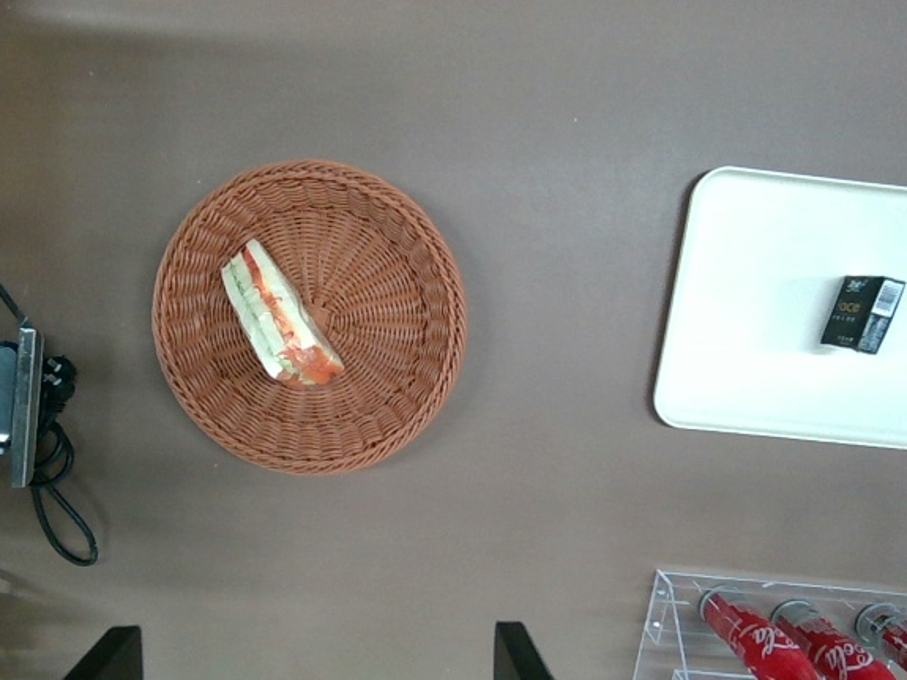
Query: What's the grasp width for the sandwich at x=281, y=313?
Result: 5.3 centimetres
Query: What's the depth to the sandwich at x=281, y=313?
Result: 51.3 centimetres
